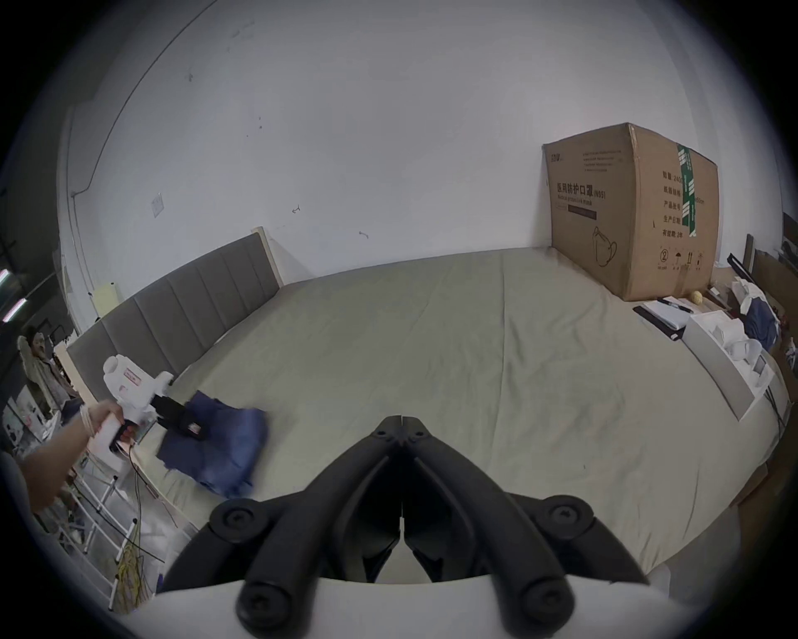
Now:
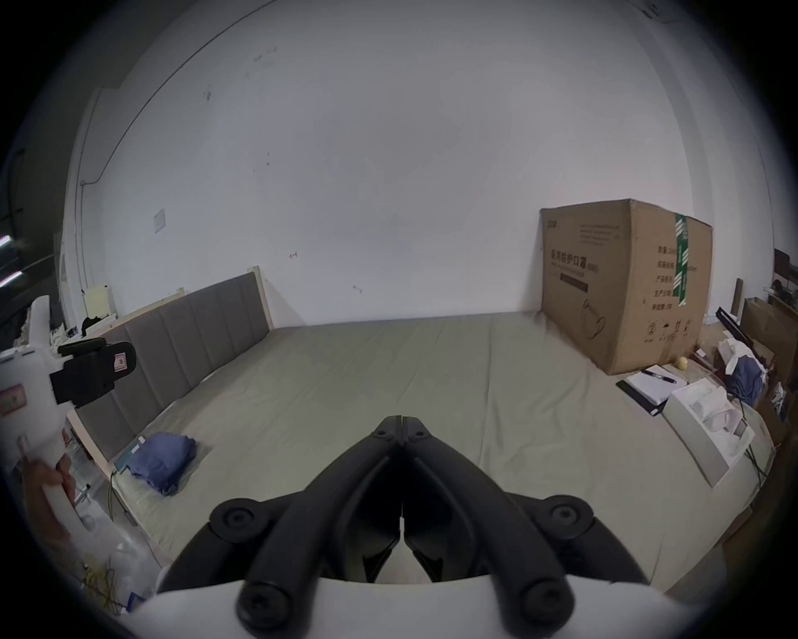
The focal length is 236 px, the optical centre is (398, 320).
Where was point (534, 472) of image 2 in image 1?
[560, 385]
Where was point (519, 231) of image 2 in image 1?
[523, 167]
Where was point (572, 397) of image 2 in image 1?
[590, 317]
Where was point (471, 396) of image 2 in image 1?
[486, 317]
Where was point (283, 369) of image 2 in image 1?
[295, 317]
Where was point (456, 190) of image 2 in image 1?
[454, 129]
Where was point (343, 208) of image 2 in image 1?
[341, 157]
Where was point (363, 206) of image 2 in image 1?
[362, 152]
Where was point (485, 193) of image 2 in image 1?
[484, 130]
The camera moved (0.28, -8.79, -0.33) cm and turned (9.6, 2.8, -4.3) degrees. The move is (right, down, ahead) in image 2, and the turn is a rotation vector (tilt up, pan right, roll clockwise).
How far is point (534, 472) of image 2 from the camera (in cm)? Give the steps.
Match in image 1: (560, 385)
Lens distortion: too large to triangulate
Depth ≈ 32.1 cm
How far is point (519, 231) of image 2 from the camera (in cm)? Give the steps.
Match in image 1: (523, 167)
Lens distortion: too large to triangulate
Depth ≈ 95.9 cm
